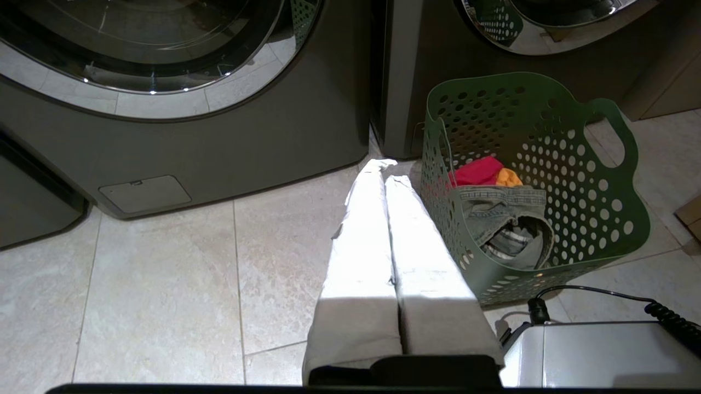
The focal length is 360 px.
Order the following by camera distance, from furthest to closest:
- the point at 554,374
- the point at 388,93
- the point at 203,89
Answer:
the point at 388,93, the point at 203,89, the point at 554,374

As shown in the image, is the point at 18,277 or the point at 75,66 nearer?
the point at 75,66

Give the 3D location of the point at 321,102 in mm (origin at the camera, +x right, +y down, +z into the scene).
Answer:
(-57, -198, 728)

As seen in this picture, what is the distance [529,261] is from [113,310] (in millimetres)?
852

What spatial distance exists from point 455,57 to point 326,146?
336mm

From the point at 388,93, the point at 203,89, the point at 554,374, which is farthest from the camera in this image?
the point at 388,93

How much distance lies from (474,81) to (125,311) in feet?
2.82

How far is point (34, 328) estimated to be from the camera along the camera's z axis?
74.3 cm

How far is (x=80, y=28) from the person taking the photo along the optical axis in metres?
0.54

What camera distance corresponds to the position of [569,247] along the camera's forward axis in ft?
2.17

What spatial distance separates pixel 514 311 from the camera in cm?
73.4

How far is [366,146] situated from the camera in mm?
921

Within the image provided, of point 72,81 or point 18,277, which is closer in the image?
point 72,81

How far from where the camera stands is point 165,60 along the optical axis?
60.6 centimetres

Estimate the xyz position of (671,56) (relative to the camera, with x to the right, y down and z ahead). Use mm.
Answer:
(776, -343, 852)

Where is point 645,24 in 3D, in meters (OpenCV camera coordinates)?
(0.606, -0.355, 0.724)

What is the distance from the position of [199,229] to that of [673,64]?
1215mm

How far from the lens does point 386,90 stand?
771 mm

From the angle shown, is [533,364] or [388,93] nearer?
[533,364]

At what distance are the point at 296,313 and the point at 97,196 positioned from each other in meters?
0.50

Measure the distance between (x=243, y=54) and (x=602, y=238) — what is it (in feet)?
2.21

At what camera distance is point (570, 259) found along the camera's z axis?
659mm

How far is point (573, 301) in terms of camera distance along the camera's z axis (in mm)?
741
